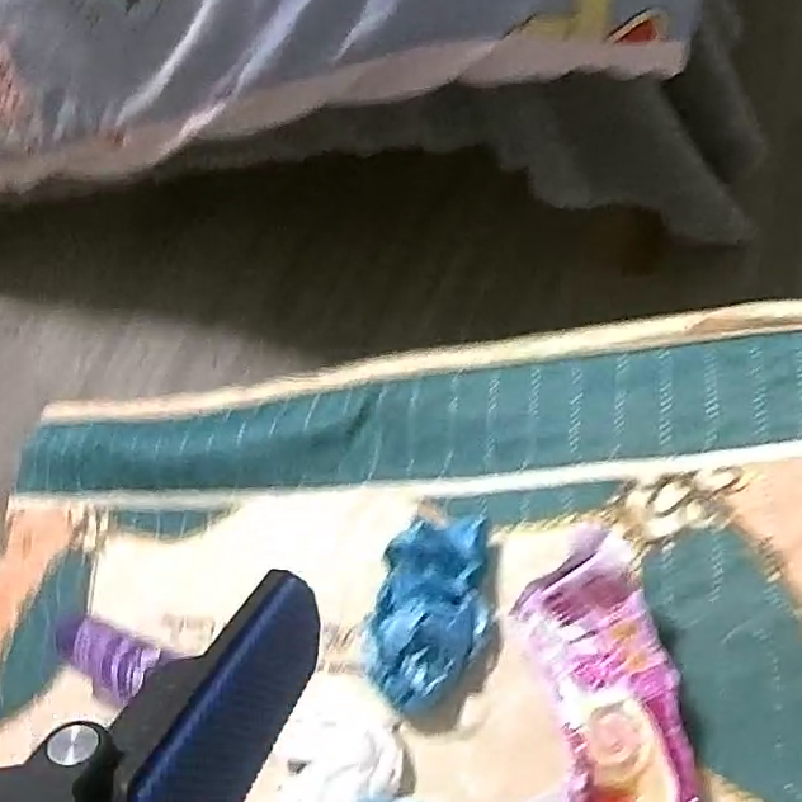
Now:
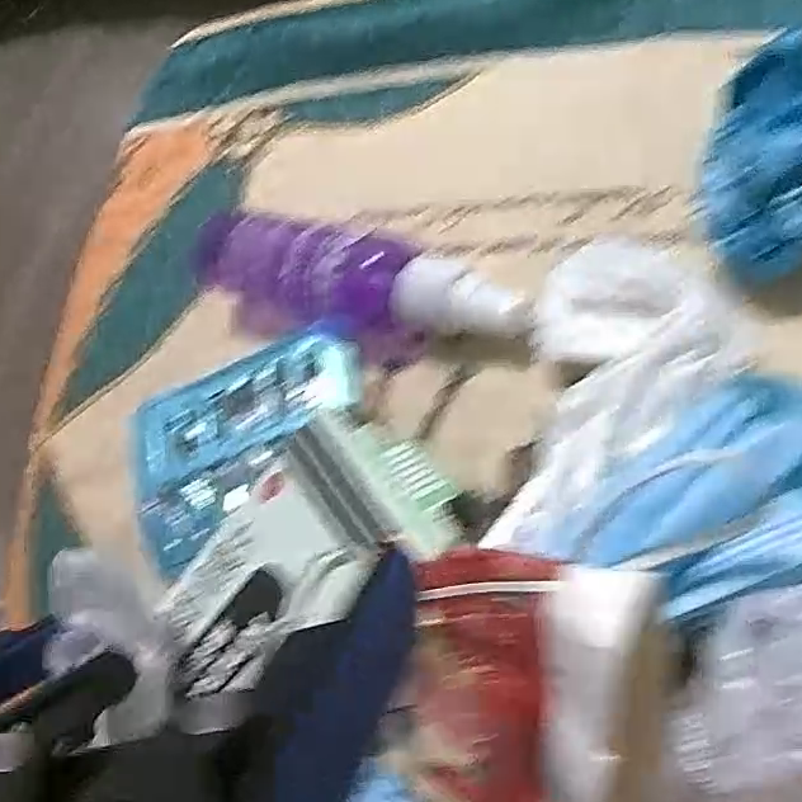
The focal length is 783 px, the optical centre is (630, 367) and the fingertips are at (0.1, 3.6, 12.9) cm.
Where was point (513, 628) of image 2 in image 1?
out of view
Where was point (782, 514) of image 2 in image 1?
out of view
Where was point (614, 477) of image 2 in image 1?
out of view
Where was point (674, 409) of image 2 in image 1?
out of view
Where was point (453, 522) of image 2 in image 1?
out of view
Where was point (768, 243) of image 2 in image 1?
[403, 691]
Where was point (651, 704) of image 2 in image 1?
out of view
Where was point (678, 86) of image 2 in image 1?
[370, 533]
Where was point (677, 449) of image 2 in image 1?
out of view
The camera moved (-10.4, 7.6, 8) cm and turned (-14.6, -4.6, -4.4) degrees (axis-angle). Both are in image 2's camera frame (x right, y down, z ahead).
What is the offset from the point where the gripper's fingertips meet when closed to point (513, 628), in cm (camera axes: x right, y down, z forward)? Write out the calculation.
In image 1: out of view, so can't triangulate
Depth ≈ 14.9 cm
Right of the camera ≈ -2.3 cm
Down from the camera ≈ 5.2 cm
Offset = (right, down, depth) - fingertips = (-2.3, 5.2, 14.9) - (0.1, 3.6, 12.9) = (-2.4, 1.6, 2.0) cm
Between the fingers? no
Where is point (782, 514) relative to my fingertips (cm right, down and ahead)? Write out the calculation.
In image 1: out of view, so can't triangulate
Depth ≈ 17.3 cm
Right of the camera = (x - centre x) × depth / focal length = (782 - 630) × 17.3 / 783 = 3.4 cm
Down from the camera = (y - centre y) × depth / focal length = (514 - 367) × 17.3 / 783 = 3.2 cm
Offset = (right, down, depth) - fingertips = (3.4, 3.2, 17.3) - (0.1, 3.6, 12.9) = (3.3, -0.4, 4.4) cm
Between the fingers? no
